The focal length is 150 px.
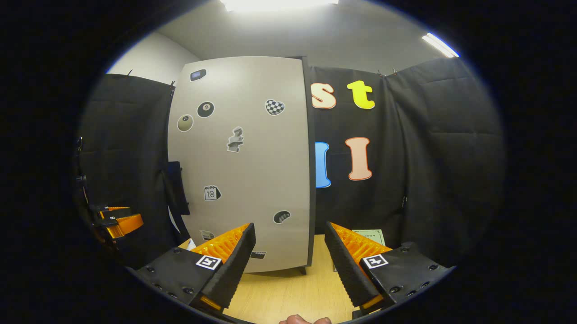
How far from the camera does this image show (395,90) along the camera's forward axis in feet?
2.310

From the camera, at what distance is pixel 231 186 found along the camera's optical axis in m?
0.324

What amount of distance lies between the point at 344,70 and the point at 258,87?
97.1cm

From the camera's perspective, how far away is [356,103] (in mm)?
830

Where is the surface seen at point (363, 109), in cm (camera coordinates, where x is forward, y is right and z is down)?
(82.9, 51.5, -44.4)

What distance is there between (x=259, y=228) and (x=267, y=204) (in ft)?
0.273

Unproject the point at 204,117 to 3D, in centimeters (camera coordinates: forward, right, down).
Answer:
(29.2, -20.9, -13.4)

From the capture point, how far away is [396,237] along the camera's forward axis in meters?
0.671

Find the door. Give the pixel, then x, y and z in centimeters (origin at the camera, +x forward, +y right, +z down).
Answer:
(243,162), at (32.7, -10.8, -0.9)

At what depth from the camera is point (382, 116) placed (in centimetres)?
80.6

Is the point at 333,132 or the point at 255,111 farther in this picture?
the point at 333,132

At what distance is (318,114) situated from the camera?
81.1cm

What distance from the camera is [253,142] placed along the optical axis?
0.329 meters

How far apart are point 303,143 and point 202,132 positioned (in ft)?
0.833

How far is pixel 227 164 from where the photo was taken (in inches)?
12.50

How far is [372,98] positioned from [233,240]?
1164mm

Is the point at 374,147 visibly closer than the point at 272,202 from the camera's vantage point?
No
